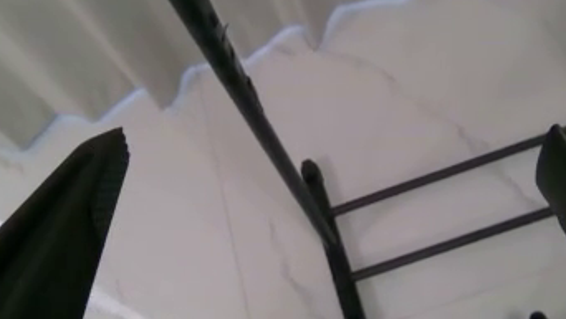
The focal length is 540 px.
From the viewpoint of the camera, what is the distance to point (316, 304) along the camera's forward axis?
0.99m

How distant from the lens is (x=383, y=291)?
3.174 ft

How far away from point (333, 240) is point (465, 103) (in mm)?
422

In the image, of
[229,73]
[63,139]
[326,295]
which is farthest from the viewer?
[63,139]

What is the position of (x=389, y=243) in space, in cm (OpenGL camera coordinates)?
(20.1, -15.9, -101.1)

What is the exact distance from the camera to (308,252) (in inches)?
41.27

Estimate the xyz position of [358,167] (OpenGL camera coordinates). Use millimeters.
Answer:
(156, -17, -1117)

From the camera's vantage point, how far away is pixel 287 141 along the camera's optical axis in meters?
1.20

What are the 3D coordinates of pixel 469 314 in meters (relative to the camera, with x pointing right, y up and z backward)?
(0.316, -0.265, -0.907)

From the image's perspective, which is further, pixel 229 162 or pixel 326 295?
pixel 229 162

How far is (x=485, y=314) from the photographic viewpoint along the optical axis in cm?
90.0

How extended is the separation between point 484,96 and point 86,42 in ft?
2.87

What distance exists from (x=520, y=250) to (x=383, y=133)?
36.2 cm

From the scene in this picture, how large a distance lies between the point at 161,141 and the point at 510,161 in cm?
77.5

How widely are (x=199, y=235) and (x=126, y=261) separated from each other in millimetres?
169

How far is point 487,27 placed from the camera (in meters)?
1.20

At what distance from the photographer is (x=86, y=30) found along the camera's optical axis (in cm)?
118.7

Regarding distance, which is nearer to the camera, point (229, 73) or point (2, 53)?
point (229, 73)

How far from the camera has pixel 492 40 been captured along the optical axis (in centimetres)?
118.3

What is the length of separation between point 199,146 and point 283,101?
222 mm

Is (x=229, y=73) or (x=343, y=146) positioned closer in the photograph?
(x=229, y=73)

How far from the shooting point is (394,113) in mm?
1158

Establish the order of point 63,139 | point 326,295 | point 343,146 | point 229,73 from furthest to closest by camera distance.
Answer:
point 63,139 > point 343,146 > point 326,295 > point 229,73
